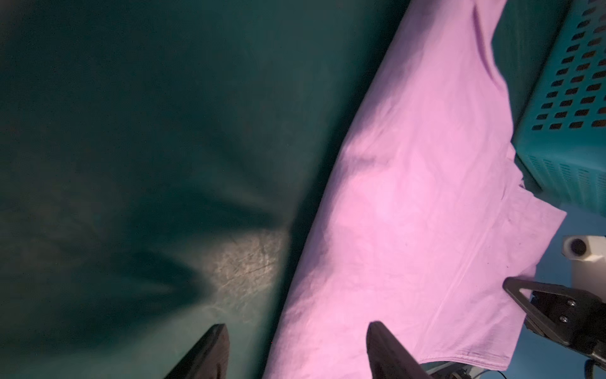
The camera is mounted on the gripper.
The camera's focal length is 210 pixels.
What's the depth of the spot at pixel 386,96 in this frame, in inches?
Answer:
4.5in
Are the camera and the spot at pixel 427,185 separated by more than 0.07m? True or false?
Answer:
true
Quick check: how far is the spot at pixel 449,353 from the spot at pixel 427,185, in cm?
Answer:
25.8cm
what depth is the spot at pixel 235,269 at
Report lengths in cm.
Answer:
11.6cm
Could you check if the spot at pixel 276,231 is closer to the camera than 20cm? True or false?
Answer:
true
